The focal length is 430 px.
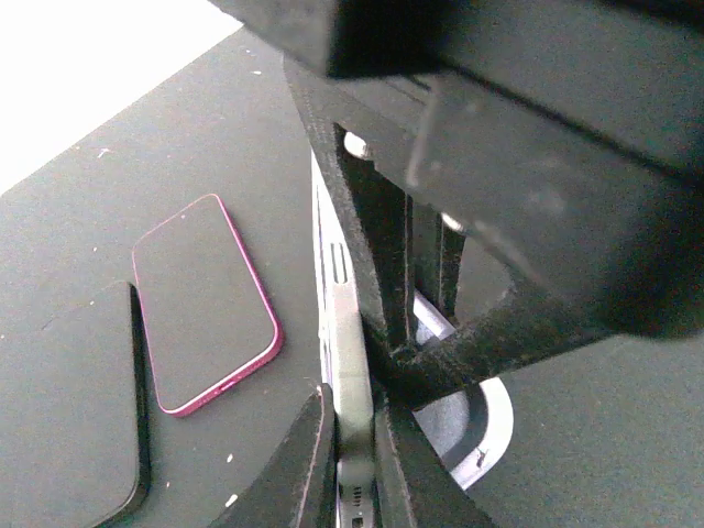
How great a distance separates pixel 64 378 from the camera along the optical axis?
0.247m

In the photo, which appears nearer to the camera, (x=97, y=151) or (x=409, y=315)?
(x=409, y=315)

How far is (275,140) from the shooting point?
1.101ft

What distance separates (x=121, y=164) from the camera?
40.9 cm

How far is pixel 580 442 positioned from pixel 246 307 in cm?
16.4

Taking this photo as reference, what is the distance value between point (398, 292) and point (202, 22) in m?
0.535

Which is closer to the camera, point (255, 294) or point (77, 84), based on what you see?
point (255, 294)

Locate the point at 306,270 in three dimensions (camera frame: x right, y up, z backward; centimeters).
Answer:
(-2.6, -0.2, -24.1)

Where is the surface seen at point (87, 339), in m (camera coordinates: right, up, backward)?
(-0.161, -0.044, -0.259)

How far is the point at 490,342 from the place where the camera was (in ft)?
0.208

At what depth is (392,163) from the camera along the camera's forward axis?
60mm

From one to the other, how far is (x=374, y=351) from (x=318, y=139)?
5.0 cm

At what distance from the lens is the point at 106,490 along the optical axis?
0.641 feet

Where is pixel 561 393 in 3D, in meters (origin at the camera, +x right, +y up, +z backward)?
(0.077, -0.047, -0.159)

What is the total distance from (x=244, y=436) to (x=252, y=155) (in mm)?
217

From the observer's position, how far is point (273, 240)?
26.6cm

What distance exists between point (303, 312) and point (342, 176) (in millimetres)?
157

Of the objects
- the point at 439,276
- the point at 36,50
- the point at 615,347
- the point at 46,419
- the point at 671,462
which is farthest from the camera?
the point at 36,50

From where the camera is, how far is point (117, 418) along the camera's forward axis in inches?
8.54

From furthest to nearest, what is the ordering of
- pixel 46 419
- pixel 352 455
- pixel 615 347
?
pixel 46 419
pixel 615 347
pixel 352 455

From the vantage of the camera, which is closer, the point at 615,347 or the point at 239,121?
the point at 615,347

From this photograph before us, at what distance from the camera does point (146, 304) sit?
261 millimetres

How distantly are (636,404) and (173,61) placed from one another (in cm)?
55.2
